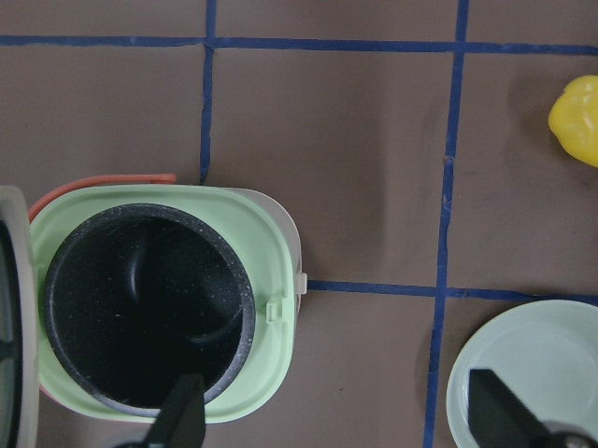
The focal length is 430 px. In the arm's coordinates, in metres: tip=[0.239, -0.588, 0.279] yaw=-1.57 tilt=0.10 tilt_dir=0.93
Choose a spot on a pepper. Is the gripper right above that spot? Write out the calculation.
Pepper: at (574, 114)
Going straight down, the gripper lands at: (336, 271)
Error right in the image ≈ 0.210 m
Error up in the image ≈ 0.144 m
Image right, in the arm's axes = (cos(yaw), sin(yaw)) = (cos(-1.57), sin(-1.57)) = (0.001, -1.000)
Image up, in the arm's axes = (-sin(yaw), cos(yaw)) = (1.000, 0.001)
Move = error right × image right + error up × image up = 0.210 × (0.001, -1.000) + 0.144 × (1.000, 0.001) = (0.144, -0.210) m
Target = tip + move = (0.239, -0.588) + (0.144, -0.210) = (0.383, -0.798) m
Length of the move = √(0.144² + (-0.210)²) = 0.255 m
Lined up (within 0.02 m)? 0.255 ≥ 0.02, so no
